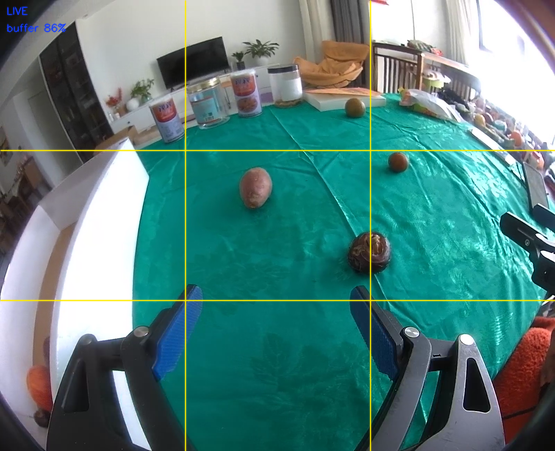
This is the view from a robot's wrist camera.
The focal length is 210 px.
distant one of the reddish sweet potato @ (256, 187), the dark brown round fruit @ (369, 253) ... the reddish sweet potato
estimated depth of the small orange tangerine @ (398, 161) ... 26.3cm
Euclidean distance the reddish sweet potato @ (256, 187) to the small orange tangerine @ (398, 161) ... 20.8cm
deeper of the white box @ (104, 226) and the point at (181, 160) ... the point at (181, 160)
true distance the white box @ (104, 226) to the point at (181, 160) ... 24.3cm
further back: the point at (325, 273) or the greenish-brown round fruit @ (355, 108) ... the greenish-brown round fruit @ (355, 108)
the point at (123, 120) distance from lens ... 207.0cm
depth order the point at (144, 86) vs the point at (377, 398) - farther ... the point at (144, 86)
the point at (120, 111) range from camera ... 205.9cm
